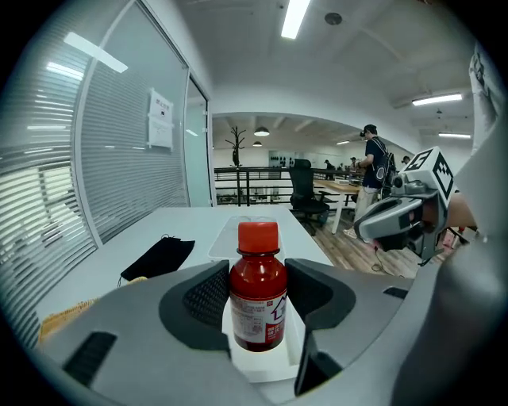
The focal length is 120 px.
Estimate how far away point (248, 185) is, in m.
2.464
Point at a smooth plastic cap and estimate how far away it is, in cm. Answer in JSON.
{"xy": [256, 237], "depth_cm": 7.7}
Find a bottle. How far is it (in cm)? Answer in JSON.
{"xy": [258, 278], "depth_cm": 7.1}
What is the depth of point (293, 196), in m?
1.859
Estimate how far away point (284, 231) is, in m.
0.534
